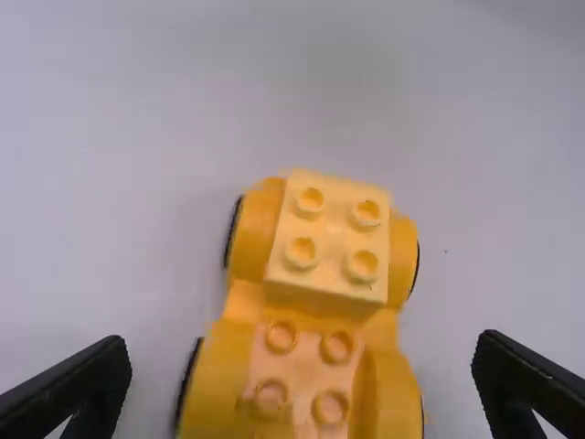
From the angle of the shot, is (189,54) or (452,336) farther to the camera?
(189,54)

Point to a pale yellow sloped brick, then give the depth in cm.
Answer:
[329,240], 9.6 cm

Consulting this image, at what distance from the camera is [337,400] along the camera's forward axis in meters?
0.089

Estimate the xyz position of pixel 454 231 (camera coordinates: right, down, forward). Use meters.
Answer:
(0.066, 0.004, 0.152)

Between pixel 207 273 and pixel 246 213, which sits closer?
pixel 246 213

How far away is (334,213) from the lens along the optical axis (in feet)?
0.330

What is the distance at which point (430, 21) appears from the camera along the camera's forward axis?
9.54 inches

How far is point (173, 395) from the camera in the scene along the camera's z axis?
10.4 centimetres

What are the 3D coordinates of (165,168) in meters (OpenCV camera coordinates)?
(-0.055, -0.022, 0.146)

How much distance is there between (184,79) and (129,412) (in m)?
0.145

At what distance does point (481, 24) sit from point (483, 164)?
0.141 m

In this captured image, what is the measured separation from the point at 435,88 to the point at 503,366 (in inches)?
6.58

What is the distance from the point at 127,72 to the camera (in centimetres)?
17.1

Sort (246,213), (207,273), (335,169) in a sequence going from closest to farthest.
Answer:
(246,213), (207,273), (335,169)

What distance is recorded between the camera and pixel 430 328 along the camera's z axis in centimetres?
12.7

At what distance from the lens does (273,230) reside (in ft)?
0.329

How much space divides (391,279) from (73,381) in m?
0.081

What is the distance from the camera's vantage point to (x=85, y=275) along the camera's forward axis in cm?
11.8
